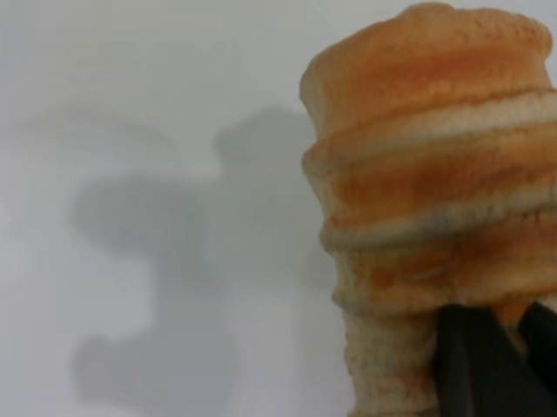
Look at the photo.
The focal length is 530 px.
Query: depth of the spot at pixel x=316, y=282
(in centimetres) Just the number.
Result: 24.5
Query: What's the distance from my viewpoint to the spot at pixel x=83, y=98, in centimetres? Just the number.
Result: 22.8
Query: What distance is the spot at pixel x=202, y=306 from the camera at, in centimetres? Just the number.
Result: 23.4
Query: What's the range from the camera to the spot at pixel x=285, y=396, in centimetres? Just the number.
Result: 24.0
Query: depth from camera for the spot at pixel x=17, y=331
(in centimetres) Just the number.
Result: 21.9
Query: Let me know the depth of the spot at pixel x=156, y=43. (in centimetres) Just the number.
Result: 23.5
